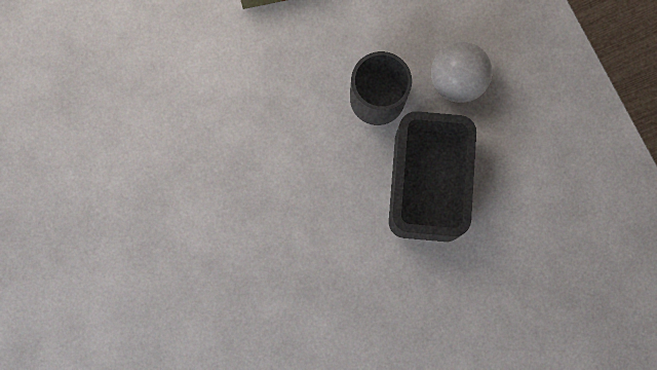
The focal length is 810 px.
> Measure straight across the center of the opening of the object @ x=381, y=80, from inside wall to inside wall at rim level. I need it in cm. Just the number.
6
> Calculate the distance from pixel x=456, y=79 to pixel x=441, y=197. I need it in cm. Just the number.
13
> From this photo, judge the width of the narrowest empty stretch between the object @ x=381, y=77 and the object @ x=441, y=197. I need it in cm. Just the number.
1
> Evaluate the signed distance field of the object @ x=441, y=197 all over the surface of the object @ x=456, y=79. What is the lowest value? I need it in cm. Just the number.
2
